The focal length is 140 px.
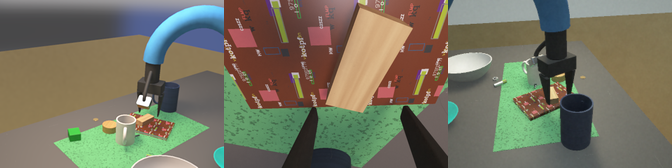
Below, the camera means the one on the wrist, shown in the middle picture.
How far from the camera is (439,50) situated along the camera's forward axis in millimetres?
100

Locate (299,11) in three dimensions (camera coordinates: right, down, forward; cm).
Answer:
(-2.2, -4.5, 9.1)

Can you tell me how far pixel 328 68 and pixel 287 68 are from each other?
3.3 cm

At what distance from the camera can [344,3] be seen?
0.09 m

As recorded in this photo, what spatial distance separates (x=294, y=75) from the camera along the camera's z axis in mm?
121

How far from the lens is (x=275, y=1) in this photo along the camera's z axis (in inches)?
3.50

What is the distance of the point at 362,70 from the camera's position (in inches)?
3.62

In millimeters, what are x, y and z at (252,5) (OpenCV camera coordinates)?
(-50, -48, 91)

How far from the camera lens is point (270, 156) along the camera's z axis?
22.7 centimetres

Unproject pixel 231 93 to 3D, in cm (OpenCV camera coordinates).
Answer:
(-10.1, 0.9, 15.0)

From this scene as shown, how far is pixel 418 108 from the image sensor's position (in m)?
0.15

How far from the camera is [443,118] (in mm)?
161

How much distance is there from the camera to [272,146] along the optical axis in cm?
20.8
